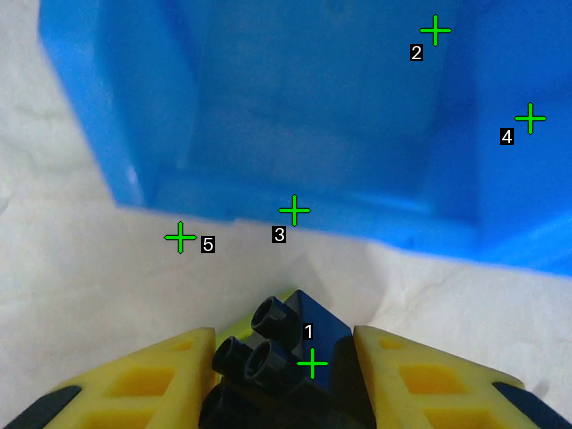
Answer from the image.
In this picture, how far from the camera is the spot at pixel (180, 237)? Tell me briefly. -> Close to 18.1 centimeters.
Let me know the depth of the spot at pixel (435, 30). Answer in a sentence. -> That's 18.6 centimeters.
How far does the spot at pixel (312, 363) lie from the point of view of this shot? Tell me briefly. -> Somewhere near 7.2 centimeters.
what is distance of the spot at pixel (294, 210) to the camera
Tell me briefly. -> Looks like 12.9 centimeters.
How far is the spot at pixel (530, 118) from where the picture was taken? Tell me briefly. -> Estimated at 12.4 centimeters.
